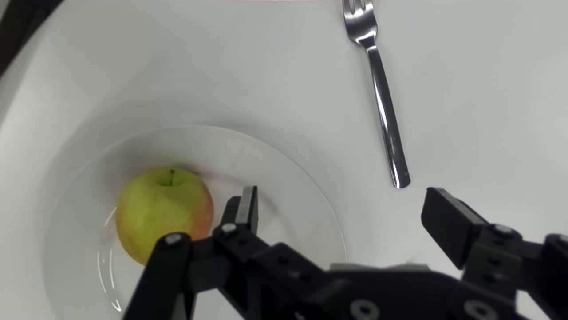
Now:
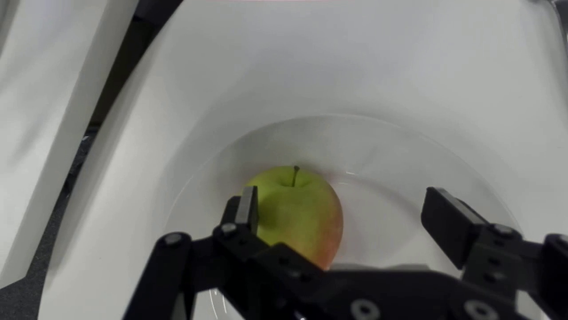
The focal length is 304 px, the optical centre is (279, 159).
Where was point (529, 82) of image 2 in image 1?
[355, 107]
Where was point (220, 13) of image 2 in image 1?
[107, 20]
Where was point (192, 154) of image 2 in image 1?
[82, 149]
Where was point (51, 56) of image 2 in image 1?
out of view
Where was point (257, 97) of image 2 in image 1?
[144, 101]
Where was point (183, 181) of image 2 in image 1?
[72, 174]
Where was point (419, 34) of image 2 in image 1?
[280, 62]
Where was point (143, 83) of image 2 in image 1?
[27, 78]
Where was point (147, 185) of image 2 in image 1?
[34, 177]
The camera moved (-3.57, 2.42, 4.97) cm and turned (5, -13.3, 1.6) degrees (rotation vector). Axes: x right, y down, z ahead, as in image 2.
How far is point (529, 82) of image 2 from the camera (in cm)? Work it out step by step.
Same point in image 1: (355, 107)
Lens distortion: small
Without the rotation = (355, 107) rotated by (-5, 13.3, -1.6) degrees = (433, 127)
Parallax in x = 433 - 529 = -96 px
Pixels from centre = 433 - 279 = 154 px
Depth = (focal length × move right - pixels from centre × move ahead) / parallax = (304 × (-3.57) - 154 × 4.97) / (-96) = (-1085.28 - 765.38) / (-96) = -1850.66 / (-96) = 19.3 cm
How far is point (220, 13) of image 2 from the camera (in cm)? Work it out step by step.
Same point in image 1: (107, 20)
Lens distortion: small
Without the rotation = (107, 20) rotated by (-5, 13.3, -1.6) degrees = (192, 65)
Parallax in y = 65 - 13 = 52 px
Pixels from centre = 65 - 159 = -94 px
Depth = (focal length × move down - pixels from centre × move ahead) / parallax = (304 × 2.42 - (-94) × 4.97) / 52 = (735.68 - (-467.18)) / 52 = 1202.86 / 52 = 23.1 cm
